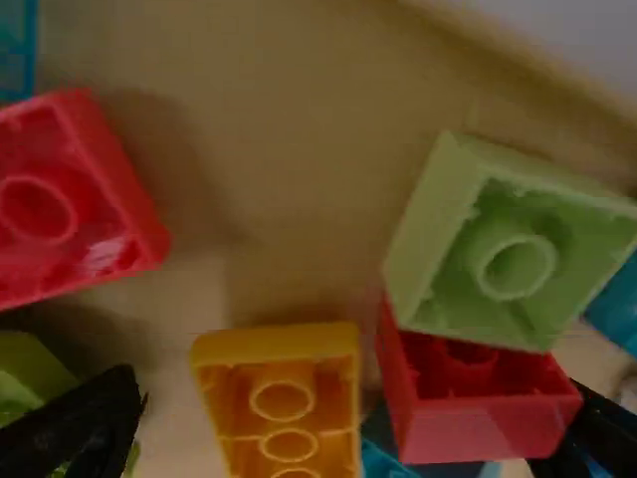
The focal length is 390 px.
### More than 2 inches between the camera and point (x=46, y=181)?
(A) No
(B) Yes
(B)

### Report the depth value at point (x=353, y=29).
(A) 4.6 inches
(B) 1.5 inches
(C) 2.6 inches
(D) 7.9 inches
(C)

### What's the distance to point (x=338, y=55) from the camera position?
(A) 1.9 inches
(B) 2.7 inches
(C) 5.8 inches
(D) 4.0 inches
(B)

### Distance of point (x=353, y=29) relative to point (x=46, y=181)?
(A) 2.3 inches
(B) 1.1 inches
(A)

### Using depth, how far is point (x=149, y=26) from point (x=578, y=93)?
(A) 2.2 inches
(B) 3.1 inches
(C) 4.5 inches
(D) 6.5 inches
(B)

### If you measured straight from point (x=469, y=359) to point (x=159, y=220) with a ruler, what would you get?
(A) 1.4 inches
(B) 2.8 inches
(B)

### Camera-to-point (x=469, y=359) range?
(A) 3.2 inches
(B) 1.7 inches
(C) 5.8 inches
(A)

